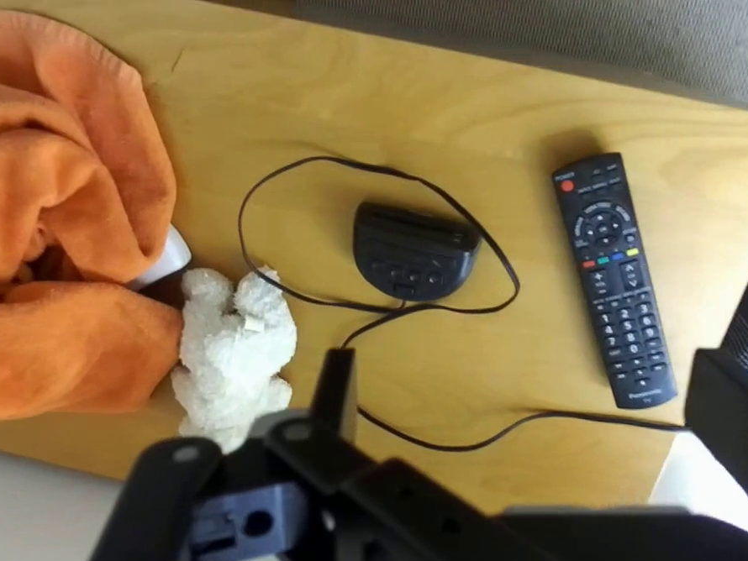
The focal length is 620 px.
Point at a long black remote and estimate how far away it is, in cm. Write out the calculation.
Position in the image: (614, 280)
Edge pixels: (583, 292), (649, 275)
Span in the image = √((649 − 583)² + (292 − 275)²) = 68 px
Real span ≈ 4.8 cm
Distance from the camera = focal length × real span ÷ span in the image = 620 × 4.8 ÷ 68 = 43.8 cm
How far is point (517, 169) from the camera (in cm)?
46.5
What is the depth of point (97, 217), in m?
0.462
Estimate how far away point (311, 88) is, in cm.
46.1
